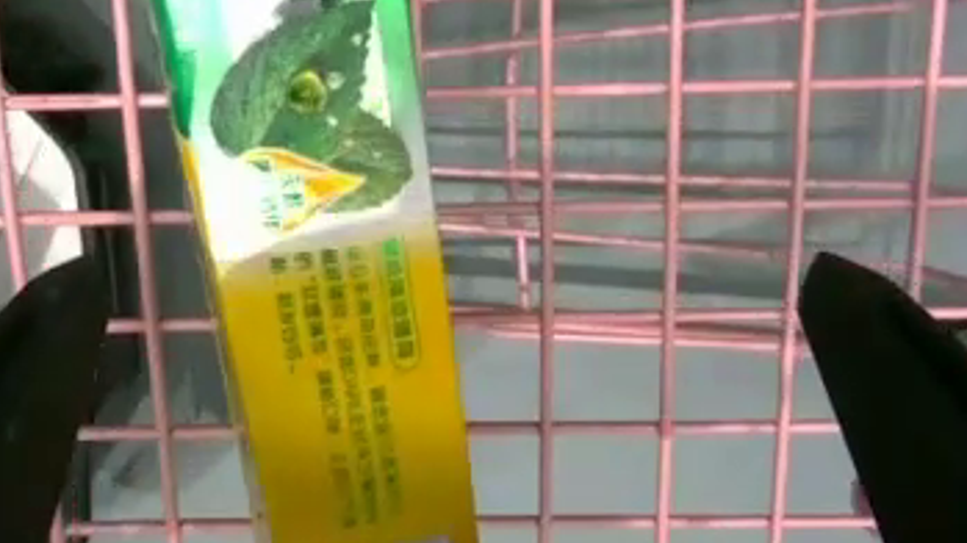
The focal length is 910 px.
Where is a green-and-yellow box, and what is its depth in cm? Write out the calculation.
Location: (314, 292)
Edges: (209, 262), (436, 225)
Apparent span = √((436 − 209)² + (262 − 225)²) = 230 px
True span ≈ 3.9 cm
Depth = focal length × true span / apparent span = 910 × 3.9 / 230 = 15.4 cm
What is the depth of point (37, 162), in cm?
61.1
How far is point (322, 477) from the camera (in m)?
0.162
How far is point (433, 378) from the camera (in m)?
0.163
